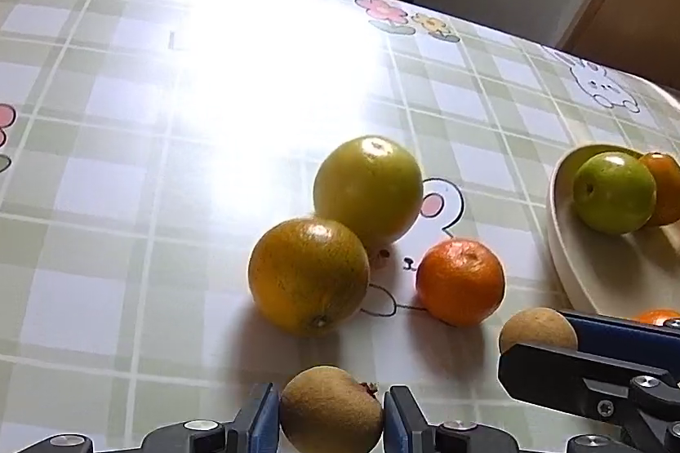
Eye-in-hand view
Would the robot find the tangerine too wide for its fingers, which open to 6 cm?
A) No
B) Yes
A
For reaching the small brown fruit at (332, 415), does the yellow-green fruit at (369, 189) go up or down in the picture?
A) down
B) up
A
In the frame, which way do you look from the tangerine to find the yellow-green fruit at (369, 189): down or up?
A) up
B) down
A
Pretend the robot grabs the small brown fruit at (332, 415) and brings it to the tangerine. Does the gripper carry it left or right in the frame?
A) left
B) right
B
